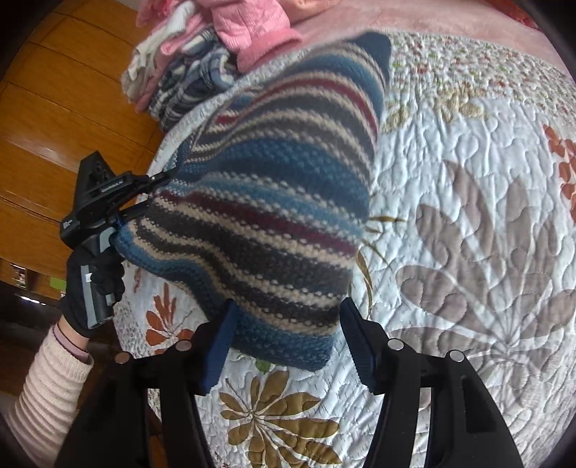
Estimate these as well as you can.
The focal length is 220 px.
How far back from the lens is the spot at (221, 350) in inches? -> Roughly 3.5 inches.
what's the real distance the spot at (138, 317) to the spot at (245, 205)
Report lengths in inches. -> Around 16.1 inches.
Along the viewing direction, how far away is the spot at (449, 147) in inches? -> About 5.2 inches from the camera.
Give an estimate of the distance between the spot at (455, 247) and the spot at (449, 147). Report lengths in inches. -> It's about 3.3 inches.
Could you check if the spot at (245, 205) is closer to the camera than 3 inches? Yes or no? -> no
How far is the spot at (314, 406) to the spot at (221, 350) in inches? -> Close to 4.3 inches.
I'm trying to figure out if the spot at (121, 175) or the spot at (138, 317) is closer to the camera. Which? -> The spot at (121, 175) is the nearer one.
how much farther is the spot at (314, 406) compared to the spot at (455, 247)
Report lengths in inches. -> 0.8 inches more distance.
